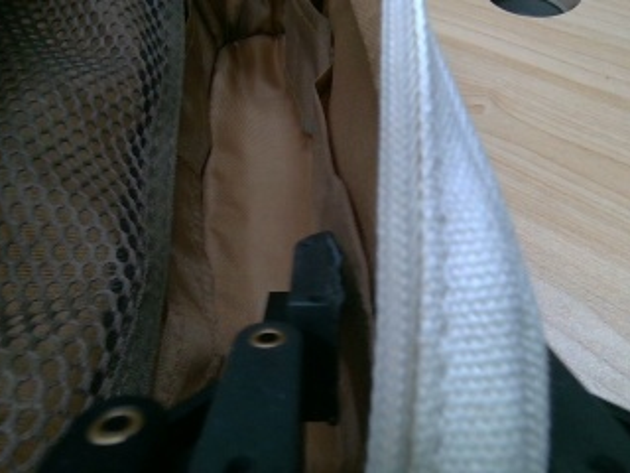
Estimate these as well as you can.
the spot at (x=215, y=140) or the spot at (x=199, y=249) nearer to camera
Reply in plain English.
The nearer to the camera, of the spot at (x=215, y=140) and the spot at (x=199, y=249), is the spot at (x=199, y=249).
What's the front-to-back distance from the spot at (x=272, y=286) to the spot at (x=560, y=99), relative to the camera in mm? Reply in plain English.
The depth gap between the spot at (x=272, y=286) and the farther spot at (x=560, y=99) is 44 mm.
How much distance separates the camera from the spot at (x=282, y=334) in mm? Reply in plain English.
Looking through the camera, the spot at (x=282, y=334) is about 68 mm away.
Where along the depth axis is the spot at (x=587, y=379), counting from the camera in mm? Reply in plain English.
Judging by eye, the spot at (x=587, y=379) is 125 mm from the camera.
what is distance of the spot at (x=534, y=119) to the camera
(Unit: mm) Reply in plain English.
The camera is separated from the spot at (x=534, y=119) by 179 mm.
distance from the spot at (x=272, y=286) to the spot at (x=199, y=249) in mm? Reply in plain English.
Between the spot at (x=272, y=286) and the spot at (x=199, y=249), the distance is 34 mm.
